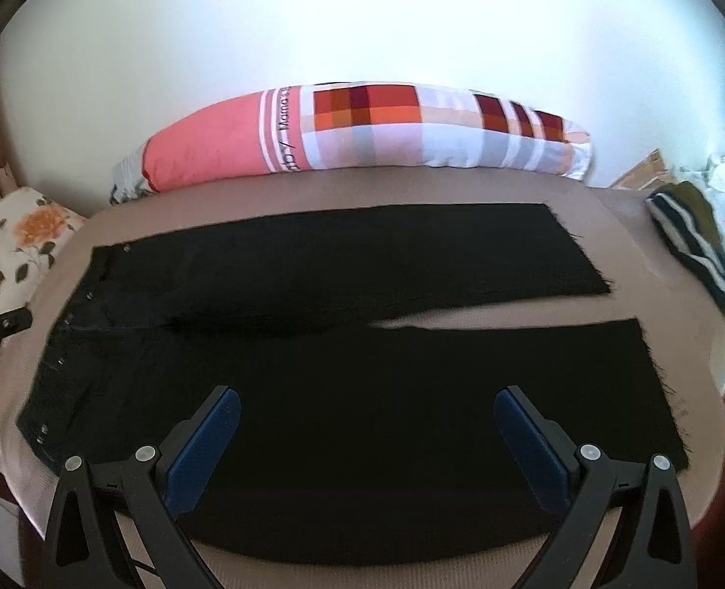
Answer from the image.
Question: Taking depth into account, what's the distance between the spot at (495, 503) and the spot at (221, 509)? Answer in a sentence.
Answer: That's roughly 7.6 in.

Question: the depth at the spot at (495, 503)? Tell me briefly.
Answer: About 6.1 in.

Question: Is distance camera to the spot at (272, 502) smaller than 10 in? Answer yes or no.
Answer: Yes

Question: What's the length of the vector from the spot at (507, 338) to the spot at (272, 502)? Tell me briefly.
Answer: Close to 9.2 in.

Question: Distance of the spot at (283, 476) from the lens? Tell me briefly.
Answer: 7.1 in from the camera.

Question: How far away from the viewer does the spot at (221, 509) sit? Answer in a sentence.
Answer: The spot at (221, 509) sits about 6.3 in away.

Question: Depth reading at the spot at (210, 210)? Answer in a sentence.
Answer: I'd estimate 17.2 in.

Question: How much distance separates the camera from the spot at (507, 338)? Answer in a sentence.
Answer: It's 9.8 in away.

